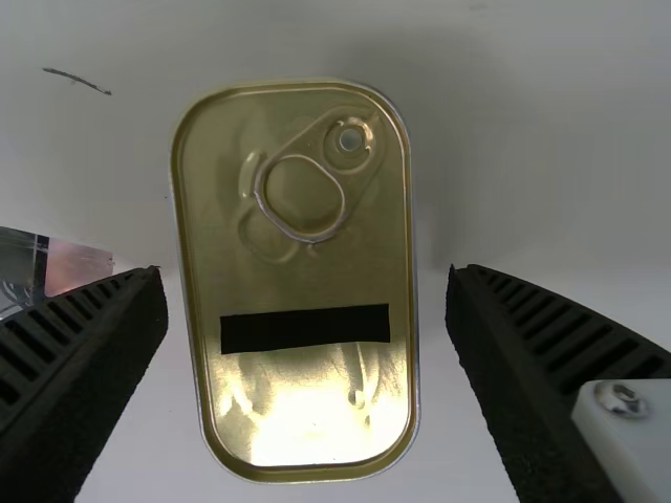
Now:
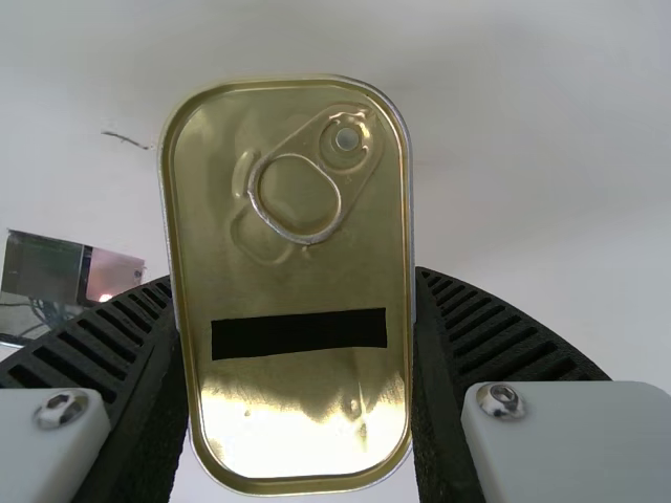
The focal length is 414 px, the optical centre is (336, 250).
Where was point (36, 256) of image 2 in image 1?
out of view
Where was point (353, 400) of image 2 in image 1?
moved
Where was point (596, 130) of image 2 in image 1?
out of view
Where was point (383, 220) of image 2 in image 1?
moved
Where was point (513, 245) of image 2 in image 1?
[621, 234]
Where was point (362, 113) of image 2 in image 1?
moved
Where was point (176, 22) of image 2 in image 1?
out of view
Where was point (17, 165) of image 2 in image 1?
out of view
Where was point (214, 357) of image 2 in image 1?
moved
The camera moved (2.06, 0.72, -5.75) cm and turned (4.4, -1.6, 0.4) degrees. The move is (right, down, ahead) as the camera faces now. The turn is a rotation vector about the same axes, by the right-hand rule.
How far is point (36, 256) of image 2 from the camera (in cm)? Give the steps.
In image 1: out of view, so can't triangulate
Depth by eye ≈ 20.7 cm
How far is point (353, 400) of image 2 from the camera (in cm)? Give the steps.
In image 1: it moved, so can't triangulate
Depth by eye ≈ 9.4 cm
